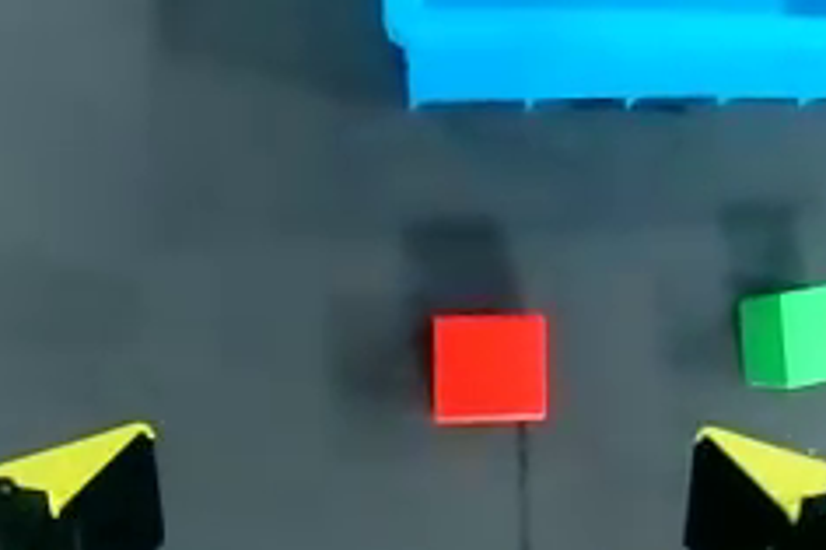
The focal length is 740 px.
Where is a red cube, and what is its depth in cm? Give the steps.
Position in the image: (484, 355)
Edge pixels: (432, 369), (544, 369)
Apparent size = 544 − 432 = 112 px
Real size ≈ 3.0 cm
Depth = focal length × real size ÷ apparent size = 740 × 3.0 ÷ 112 = 19.8 cm
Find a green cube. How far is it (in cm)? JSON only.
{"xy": [803, 331], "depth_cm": 19.6}
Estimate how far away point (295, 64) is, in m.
0.241
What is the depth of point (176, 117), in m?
0.235
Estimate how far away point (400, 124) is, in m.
0.237
